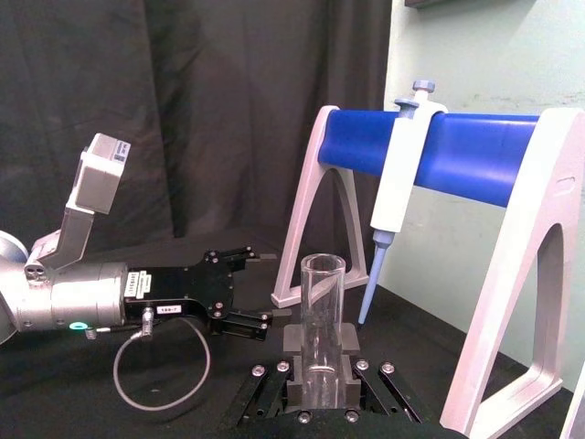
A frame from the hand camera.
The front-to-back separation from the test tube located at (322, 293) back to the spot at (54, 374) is 25.2 cm.
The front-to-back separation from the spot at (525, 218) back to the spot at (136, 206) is 47.5 cm.
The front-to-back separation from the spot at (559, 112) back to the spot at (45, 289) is 4.7 cm.
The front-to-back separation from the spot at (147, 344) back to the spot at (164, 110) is 24.9 cm.
